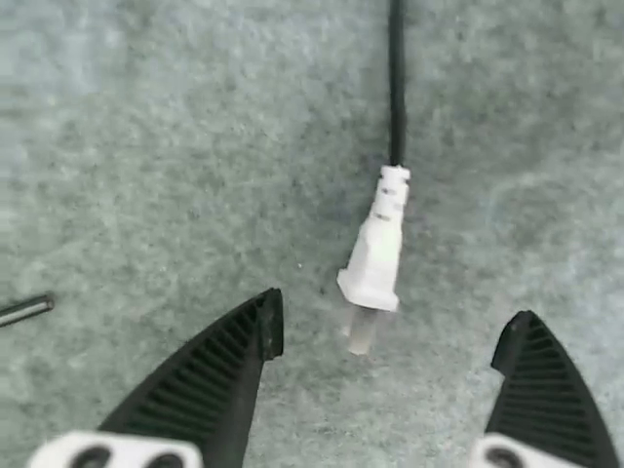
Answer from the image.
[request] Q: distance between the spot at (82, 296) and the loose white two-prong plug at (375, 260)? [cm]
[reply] 9.8 centimeters
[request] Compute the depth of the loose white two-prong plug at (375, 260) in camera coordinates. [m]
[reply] 0.145 meters
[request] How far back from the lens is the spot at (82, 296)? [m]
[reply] 0.147 meters
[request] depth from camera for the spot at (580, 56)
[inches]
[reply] 5.6 inches
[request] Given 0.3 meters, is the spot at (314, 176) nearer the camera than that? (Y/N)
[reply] Y
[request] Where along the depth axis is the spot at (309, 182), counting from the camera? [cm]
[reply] 14.1 centimeters
